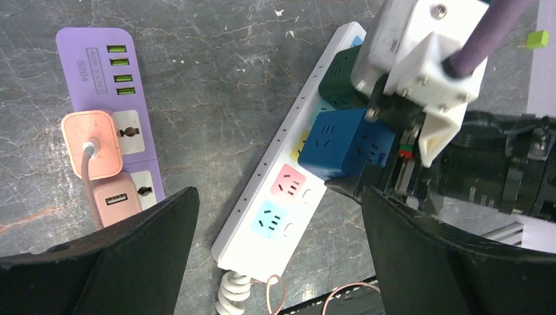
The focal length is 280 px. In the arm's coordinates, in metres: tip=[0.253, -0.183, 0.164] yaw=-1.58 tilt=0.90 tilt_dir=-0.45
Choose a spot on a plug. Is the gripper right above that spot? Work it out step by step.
Plug: at (115, 190)
Where the gripper would land: (207, 164)
Gap right in the image ≈ -0.078 m
Gap up in the image ≈ -0.005 m
Image right, in the arm's axes = (cos(yaw), sin(yaw)) = (cos(-1.58), sin(-1.58)) = (-0.009, -1.000)
Image up, in the arm's axes = (-sin(yaw), cos(yaw)) = (1.000, -0.009)
Move = gap right × image right + gap up × image up = -0.078 × (-0.009, -1.000) + (-0.005) × (1.000, -0.009) = (-0.004, 0.078) m
Goal = tip + move = (0.253, -0.183) + (-0.004, 0.078) = (0.249, -0.105) m
Length of the move = √((-0.004)² + 0.078²) = 0.078 m
Lined up (within 0.02 m)? 0.078 ≥ 0.02, so no
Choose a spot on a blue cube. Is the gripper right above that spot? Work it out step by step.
Blue cube: at (348, 142)
Where the gripper would land: (207, 164)
Gap right in the image ≈ 0.088 m
Gap up in the image ≈ 0.024 m
Image right, in the arm's axes = (cos(yaw), sin(yaw)) = (cos(-1.58), sin(-1.58)) = (-0.009, -1.000)
Image up, in the arm's axes = (-sin(yaw), cos(yaw)) = (1.000, -0.009)
Move = gap right × image right + gap up × image up = 0.088 × (-0.009, -1.000) + 0.024 × (1.000, -0.009) = (0.023, -0.088) m
Goal = tip + move = (0.253, -0.183) + (0.023, -0.088) = (0.276, -0.271) m
Length of the move = √(0.023² + (-0.088)²) = 0.091 m
Lined up (within 0.02 m)? 0.091 ≥ 0.02, so no
